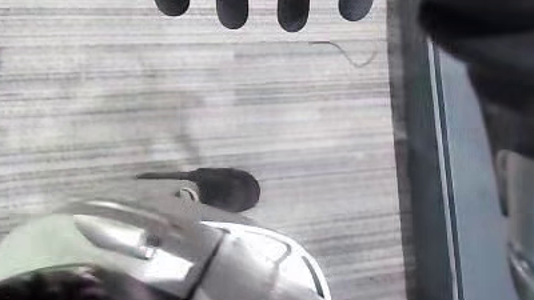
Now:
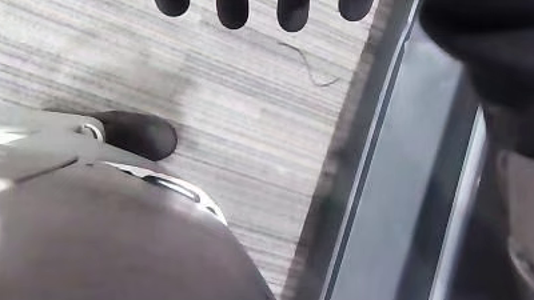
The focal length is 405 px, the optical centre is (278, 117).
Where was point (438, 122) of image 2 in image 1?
hidden
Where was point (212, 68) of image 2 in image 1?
[262, 91]
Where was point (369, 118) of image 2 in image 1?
[425, 78]
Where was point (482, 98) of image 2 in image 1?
on the gripper
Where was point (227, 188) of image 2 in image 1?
[319, 191]
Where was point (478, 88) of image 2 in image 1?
on the gripper
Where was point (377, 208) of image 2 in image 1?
[467, 157]
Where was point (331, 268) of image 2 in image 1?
[449, 226]
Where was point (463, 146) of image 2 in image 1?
hidden
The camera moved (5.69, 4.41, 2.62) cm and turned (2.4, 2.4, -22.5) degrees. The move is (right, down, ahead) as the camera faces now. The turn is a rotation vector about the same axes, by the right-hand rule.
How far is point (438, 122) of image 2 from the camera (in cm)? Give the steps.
Same point in image 1: hidden, so can't triangulate
Estimated depth ≈ 52.3 cm
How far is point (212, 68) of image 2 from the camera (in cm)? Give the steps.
Same point in image 1: (262, 91)
Lens distortion: small
With the camera's turn undone = (262, 91) rotated by (-2.4, -2.4, 22.5) degrees = (253, 100)
Disparity in x = 253 - 212 = 41 px
Pixels from centre = 253 - 278 = -25 px
Depth = (focal length × move right - pixels from centre × move ahead) / disparity = (405 × 5.69 - (-25) × 2.62) / 41 = (2304.45 - (-65.5)) / 41 = 2369.95 / 41 = 57.8 cm
